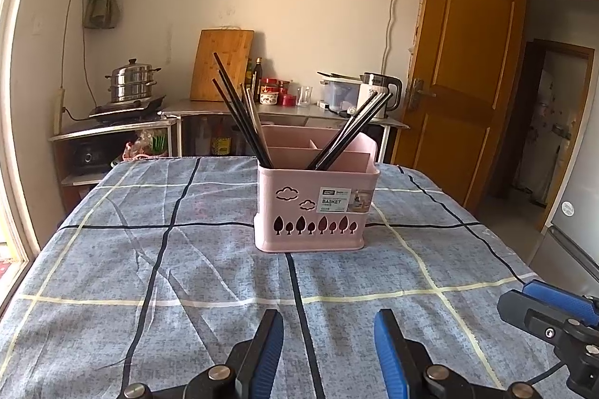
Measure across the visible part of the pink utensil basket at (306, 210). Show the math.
True size ≈ 14.0 cm
Edge pixels: (258, 187), (372, 196)
Size in pixels = √((372 - 258)² + (196 - 187)²) = 114 px
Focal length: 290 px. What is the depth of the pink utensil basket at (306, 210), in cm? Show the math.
Depth = focal length · true size / size in pixels = 290 · 14.0 / 114 = 35.6 cm
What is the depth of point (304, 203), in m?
0.344
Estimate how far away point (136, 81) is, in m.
1.025
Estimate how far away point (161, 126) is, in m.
1.053
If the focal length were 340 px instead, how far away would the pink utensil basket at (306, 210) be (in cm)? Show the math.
Depth = focal length · true size / size in pixels = 340 · 14.0 / 114 = 41.8 cm
